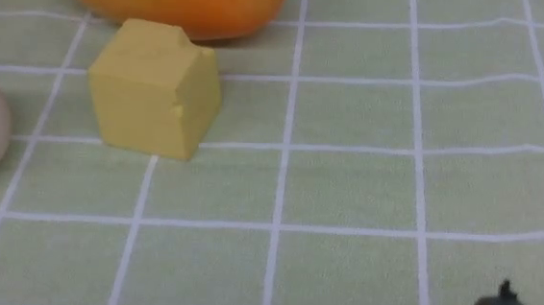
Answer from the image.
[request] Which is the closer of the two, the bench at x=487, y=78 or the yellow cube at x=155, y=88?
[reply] The yellow cube.
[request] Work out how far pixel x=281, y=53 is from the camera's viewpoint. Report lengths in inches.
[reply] About 14.3 in.
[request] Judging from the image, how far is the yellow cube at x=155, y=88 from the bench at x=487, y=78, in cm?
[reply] About 13.3 cm.
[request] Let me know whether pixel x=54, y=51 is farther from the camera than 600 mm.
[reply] No.
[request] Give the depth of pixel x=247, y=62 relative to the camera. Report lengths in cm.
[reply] About 36.1 cm.
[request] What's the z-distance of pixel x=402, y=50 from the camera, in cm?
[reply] About 36.0 cm.
